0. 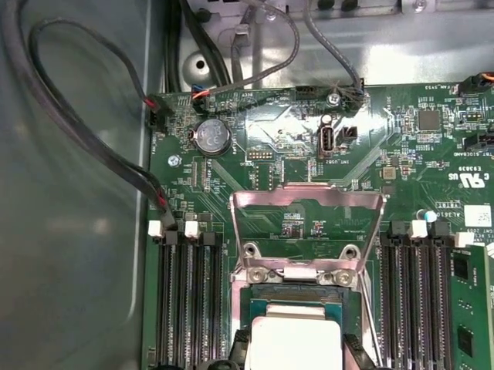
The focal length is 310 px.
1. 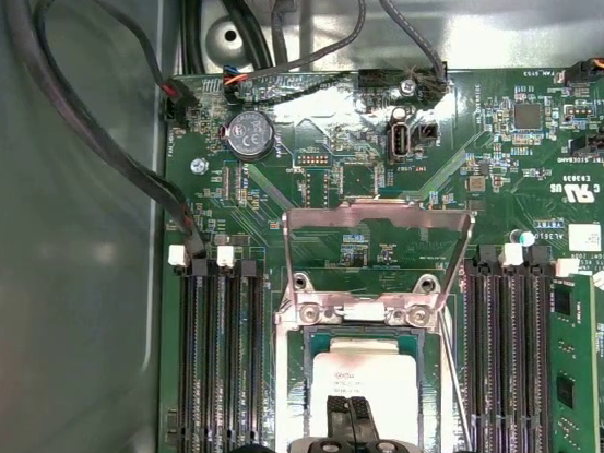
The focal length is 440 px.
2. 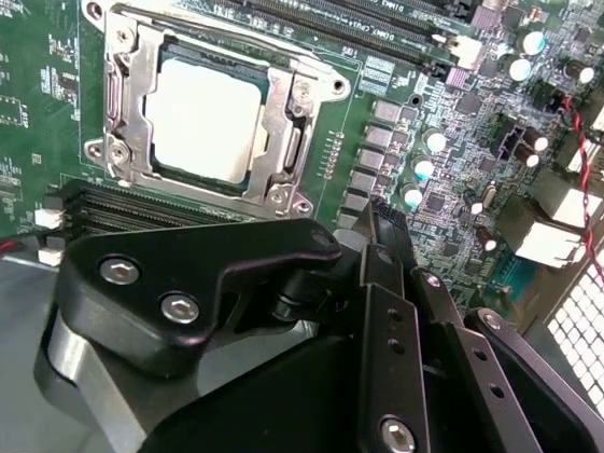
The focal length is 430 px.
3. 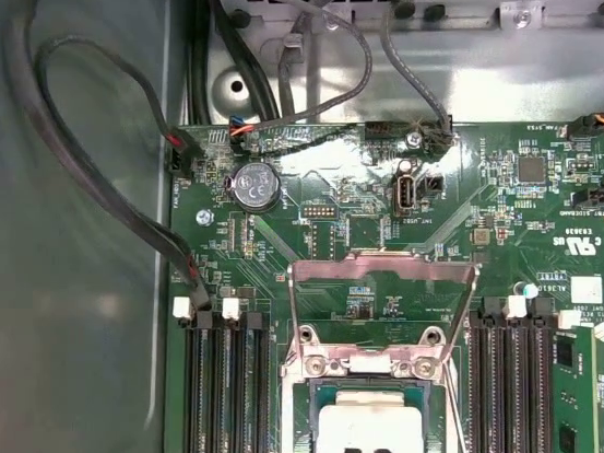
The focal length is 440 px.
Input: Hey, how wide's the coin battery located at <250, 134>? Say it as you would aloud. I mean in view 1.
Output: Two centimetres
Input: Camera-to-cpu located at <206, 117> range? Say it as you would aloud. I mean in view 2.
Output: Seventeen centimetres
